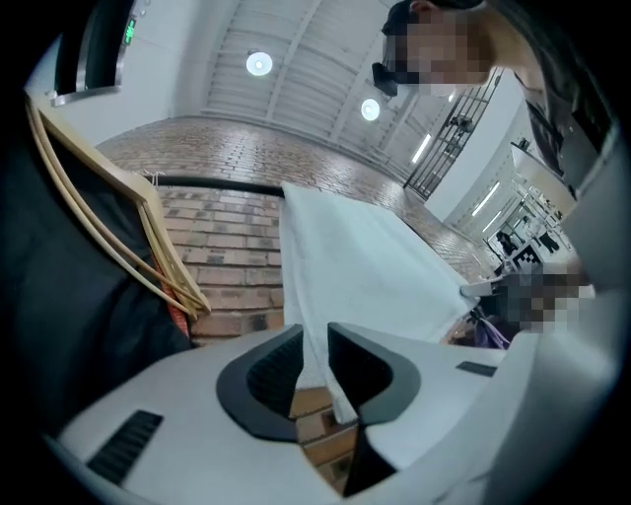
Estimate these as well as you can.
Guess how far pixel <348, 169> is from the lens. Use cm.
196.0
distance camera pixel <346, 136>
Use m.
3.883
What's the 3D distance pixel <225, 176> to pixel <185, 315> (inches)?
27.9
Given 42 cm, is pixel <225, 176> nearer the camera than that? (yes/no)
no
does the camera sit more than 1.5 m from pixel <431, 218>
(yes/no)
yes
